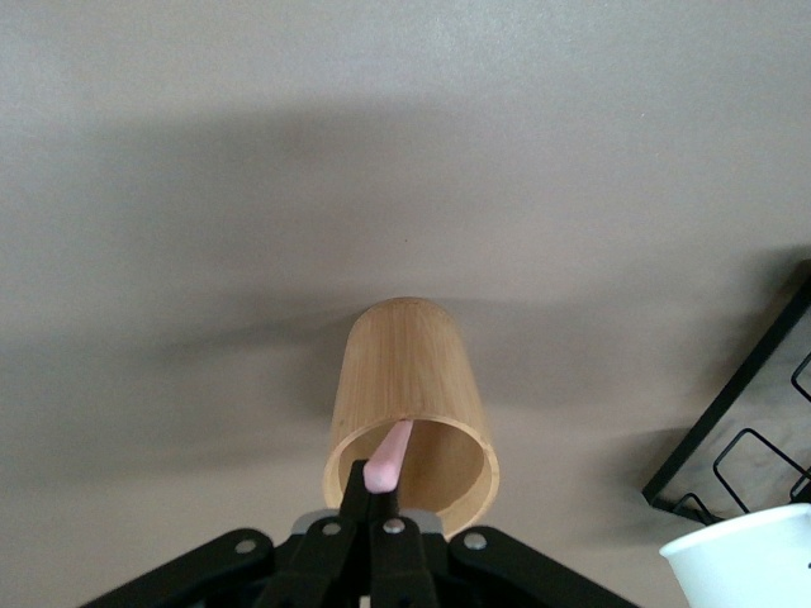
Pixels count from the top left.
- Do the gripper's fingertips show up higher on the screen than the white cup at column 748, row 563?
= yes
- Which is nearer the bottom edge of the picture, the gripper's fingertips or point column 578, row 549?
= point column 578, row 549
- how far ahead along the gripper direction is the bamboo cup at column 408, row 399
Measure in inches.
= 2.3
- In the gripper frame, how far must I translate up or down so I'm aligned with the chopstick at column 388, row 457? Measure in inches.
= 0.4 up
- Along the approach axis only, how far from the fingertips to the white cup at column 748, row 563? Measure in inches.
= 3.9
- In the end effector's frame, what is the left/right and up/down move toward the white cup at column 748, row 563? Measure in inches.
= 8.0 right, 3.9 down
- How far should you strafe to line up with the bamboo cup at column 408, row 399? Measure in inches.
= 0.4 right
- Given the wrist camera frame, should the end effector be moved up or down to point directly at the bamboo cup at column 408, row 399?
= up
